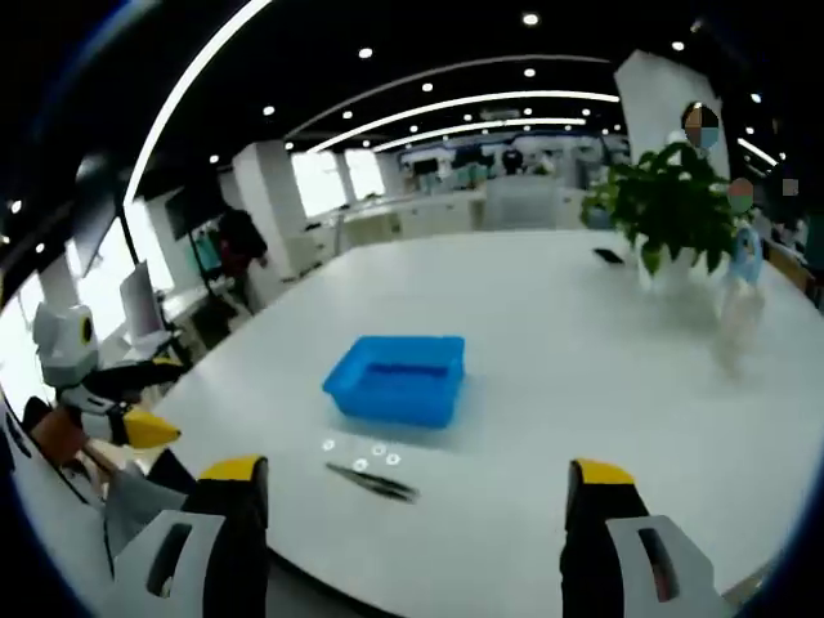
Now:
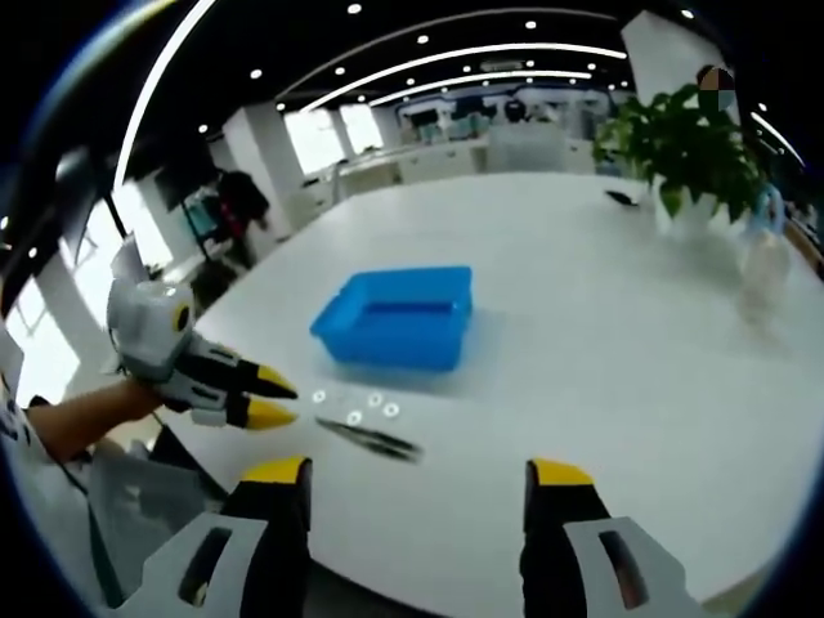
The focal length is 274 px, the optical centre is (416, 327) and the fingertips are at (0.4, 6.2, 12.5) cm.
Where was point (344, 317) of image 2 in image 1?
[350, 376]
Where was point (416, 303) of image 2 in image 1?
[414, 366]
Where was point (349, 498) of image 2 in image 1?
[355, 532]
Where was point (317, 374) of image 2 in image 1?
[326, 425]
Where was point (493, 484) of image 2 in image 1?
[484, 522]
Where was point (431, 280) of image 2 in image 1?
[428, 347]
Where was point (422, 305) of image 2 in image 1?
[420, 368]
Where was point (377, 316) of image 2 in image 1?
[380, 375]
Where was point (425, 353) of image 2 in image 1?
[422, 413]
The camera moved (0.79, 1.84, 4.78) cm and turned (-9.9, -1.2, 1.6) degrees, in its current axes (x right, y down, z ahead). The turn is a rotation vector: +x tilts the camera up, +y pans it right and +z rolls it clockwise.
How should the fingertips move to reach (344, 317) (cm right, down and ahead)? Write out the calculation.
Match in image 1: (350, 376)
Lens distortion: small
With the camera's turn undone = (350, 376) rotated by (9.9, 1.2, -1.6) degrees = (358, 330)
Disparity in x = 358 - 344 = 14 px
Pixels from centre = 358 - 416 = -58 px
Depth = (focal length · move right - pixels from centre · move ahead) / disparity = (274 · 0.79 - (-58) · 4.78) / 14 = (216.46 - (-277.24)) / 14 = 493.7 / 14 = 35.3 cm
Right of the camera ≈ -9.5 cm
Down from the camera ≈ -1.3 cm
Offset = (right, down, depth) - fingertips = (-9.5, -1.3, 35.3) - (0.4, 6.2, 12.5) = (-9.9, -7.5, 22.8) cm
Would the fingertips close on that exact spot? no
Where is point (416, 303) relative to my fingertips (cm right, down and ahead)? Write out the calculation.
Match in image 1: (414, 366)
Lens distortion: small
With the camera's turn undone = (414, 366) rotated by (9.9, 1.2, -1.6) degrees = (420, 318)
Disparity in y = 318 - 303 = 15 px
Pixels from centre = 318 - 327 = -9 px
Depth = (focal length · move down - pixels from centre · move ahead) / disparity = (274 · 1.84 - (-9) · 4.78) / 15 = (504.16 - (-43.02)) / 15 = 547.18 / 15 = 36.5 cm
Right of the camera = (x - centre x) · depth / focal length = (416 - 416) · 36.5 / 274 = 0.0 cm
Down from the camera = (y - centre y) · depth / focal length = (303 - 327) · 36.5 / 274 = -3.2 cm
Offset = (right, down, depth) - fingertips = (0.0, -3.2, 36.5) - (0.4, 6.2, 12.5) = (-0.4, -9.4, 24.0) cm
Would the fingertips close on that exact spot? no
